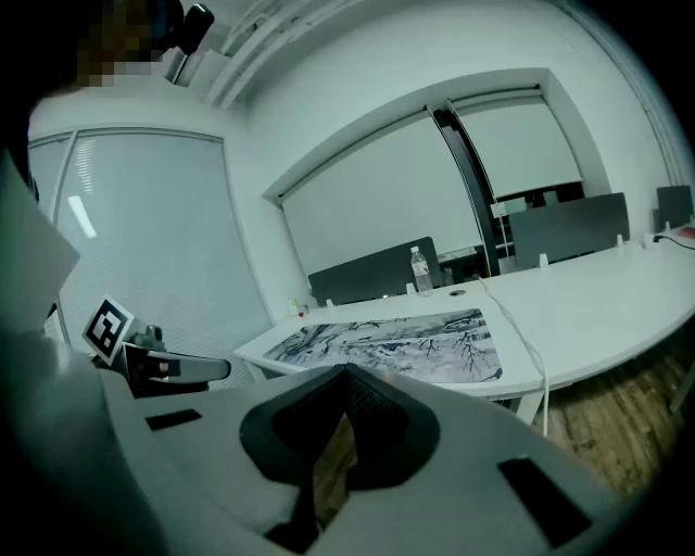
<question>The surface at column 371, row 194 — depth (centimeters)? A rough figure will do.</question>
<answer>94 centimeters</answer>
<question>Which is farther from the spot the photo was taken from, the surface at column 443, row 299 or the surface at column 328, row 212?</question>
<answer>the surface at column 328, row 212</answer>
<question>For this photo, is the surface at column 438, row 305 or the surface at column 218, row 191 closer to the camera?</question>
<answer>the surface at column 438, row 305</answer>
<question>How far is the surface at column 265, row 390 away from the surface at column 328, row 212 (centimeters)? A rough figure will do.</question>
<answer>118 centimeters</answer>
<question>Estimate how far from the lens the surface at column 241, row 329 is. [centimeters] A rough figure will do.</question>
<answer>91 centimeters</answer>
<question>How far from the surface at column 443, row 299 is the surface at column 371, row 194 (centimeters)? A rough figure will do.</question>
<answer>73 centimeters</answer>
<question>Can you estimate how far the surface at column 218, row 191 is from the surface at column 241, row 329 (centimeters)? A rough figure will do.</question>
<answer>98 centimeters</answer>
